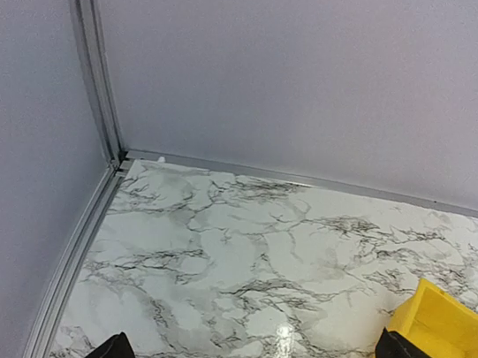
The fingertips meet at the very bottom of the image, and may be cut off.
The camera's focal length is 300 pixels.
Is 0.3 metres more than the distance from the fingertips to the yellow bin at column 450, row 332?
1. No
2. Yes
1.
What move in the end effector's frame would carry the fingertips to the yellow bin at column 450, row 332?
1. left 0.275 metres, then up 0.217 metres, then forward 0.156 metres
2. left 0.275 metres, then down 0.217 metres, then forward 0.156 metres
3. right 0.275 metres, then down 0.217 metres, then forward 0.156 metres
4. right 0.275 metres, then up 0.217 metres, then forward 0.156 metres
3.
